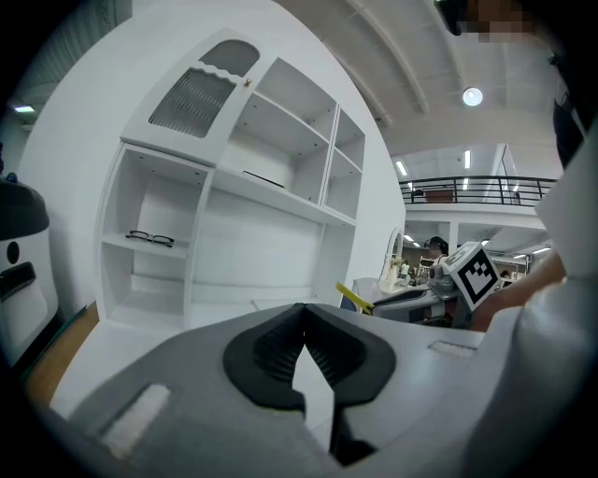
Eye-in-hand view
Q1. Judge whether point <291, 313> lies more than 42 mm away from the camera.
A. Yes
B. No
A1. A

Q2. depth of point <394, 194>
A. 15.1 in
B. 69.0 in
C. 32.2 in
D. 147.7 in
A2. B

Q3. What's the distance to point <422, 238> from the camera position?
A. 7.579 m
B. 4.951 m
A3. B

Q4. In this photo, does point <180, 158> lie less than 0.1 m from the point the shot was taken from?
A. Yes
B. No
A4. B

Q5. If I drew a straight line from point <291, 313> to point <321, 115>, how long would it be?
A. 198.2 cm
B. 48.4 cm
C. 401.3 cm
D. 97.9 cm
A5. D

